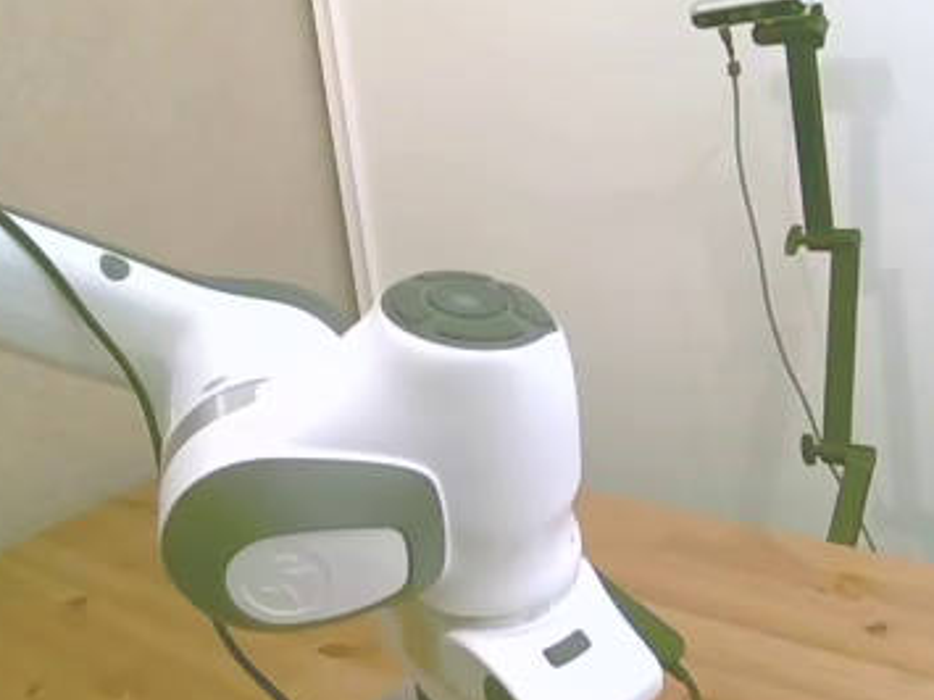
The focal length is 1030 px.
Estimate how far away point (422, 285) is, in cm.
41.5
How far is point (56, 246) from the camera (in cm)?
44.6
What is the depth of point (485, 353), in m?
0.385
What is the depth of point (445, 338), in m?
0.385
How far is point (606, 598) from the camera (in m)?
0.459
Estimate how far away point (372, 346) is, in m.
0.396
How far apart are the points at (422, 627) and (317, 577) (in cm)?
8.3
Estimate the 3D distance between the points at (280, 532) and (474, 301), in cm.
11.6
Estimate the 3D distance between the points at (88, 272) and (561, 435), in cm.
21.7
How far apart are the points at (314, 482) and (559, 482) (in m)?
0.102
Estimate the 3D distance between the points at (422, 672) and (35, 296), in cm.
27.7
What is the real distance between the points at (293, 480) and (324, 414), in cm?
2.8
